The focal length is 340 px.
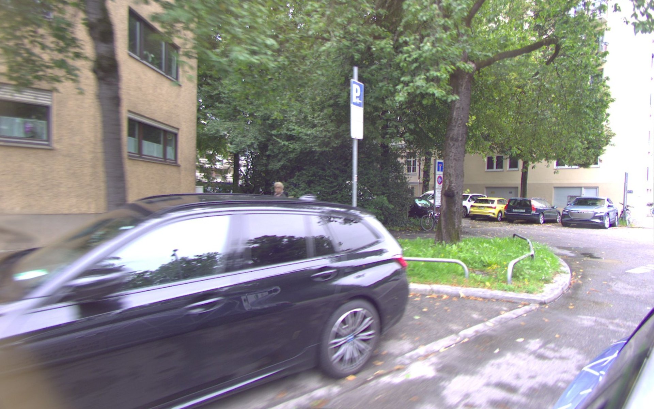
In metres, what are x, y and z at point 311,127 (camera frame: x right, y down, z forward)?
(-0.40, -2.49, 12.01)

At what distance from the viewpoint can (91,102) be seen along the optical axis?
816cm

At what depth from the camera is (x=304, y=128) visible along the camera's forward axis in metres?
12.6

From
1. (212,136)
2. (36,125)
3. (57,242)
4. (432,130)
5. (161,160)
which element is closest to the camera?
(57,242)

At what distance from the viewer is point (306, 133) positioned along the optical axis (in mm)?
13792

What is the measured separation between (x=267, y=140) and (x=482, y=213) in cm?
1400

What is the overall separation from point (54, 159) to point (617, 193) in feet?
104

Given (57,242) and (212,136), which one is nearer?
(57,242)

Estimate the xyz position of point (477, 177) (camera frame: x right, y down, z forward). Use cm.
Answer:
(1462, -211, 3186)

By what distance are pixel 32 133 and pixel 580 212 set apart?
70.8ft

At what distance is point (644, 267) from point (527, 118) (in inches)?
314

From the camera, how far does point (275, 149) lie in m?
13.8

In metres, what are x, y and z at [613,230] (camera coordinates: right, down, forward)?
(12.71, 1.25, 14.75)

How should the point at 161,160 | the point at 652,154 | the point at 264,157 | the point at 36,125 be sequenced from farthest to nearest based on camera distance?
1. the point at 652,154
2. the point at 264,157
3. the point at 161,160
4. the point at 36,125

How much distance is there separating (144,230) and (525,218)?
80.2 ft

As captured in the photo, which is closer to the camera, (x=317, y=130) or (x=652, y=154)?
(x=317, y=130)

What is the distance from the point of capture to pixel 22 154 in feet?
24.3

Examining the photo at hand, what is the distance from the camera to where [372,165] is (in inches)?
524

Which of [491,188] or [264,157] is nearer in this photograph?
[264,157]

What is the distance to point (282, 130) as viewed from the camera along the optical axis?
43.5ft

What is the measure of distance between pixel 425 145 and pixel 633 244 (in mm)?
9917

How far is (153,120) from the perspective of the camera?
10.6 metres

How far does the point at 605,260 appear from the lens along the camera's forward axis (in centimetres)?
805
